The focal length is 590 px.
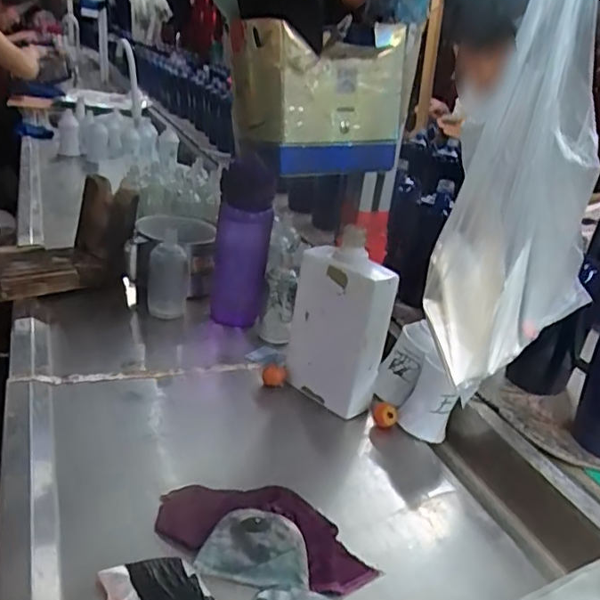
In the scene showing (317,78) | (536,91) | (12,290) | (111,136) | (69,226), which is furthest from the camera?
(111,136)

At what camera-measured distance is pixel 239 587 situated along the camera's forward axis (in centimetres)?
43.5

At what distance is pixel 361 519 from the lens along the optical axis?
0.534 m

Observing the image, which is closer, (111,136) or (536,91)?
(536,91)

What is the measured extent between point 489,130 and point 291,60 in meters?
0.207

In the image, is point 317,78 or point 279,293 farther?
point 279,293

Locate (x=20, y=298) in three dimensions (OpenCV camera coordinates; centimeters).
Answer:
(-38.3, -0.2, 80.7)

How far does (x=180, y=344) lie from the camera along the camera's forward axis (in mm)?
802

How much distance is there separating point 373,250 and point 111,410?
34.9 centimetres

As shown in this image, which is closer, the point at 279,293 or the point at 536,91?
the point at 536,91

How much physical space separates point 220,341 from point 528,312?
0.425m

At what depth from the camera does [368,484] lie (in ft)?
1.914

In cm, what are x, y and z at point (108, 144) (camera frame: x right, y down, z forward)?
(-51.7, -41.8, 159.8)

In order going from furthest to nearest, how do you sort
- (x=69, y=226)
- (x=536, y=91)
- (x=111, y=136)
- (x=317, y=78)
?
(x=111, y=136), (x=69, y=226), (x=317, y=78), (x=536, y=91)

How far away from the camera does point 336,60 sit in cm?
55.6

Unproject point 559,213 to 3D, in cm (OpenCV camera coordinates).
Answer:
(20.7, -6.9, 47.4)

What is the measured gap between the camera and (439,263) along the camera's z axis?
1.563ft

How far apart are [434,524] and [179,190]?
0.752 m

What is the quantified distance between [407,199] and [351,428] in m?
0.486

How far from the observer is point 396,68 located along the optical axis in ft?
1.938

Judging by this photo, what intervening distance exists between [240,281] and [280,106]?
35.1 centimetres

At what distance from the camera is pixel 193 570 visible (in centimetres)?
44.3

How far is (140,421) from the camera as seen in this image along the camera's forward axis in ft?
2.027
